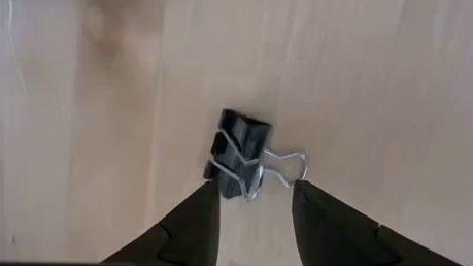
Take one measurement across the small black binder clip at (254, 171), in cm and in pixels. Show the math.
Actual size ≈ 3.4 cm
Edges: (246, 198), (270, 125)
Size in pixels = √((270 − 246)² + (198 − 125)²) = 77 px
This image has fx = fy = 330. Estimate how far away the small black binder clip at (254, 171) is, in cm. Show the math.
Depth = focal length × actual size ÷ size in pixels = 330 × 3.4 ÷ 77 = 14.6 cm
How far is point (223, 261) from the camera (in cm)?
15.7
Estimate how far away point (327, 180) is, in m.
0.14
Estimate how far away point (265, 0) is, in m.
0.14
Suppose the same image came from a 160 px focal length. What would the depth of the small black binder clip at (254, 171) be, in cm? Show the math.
Depth = focal length × actual size ÷ size in pixels = 160 × 3.4 ÷ 77 = 7.1 cm
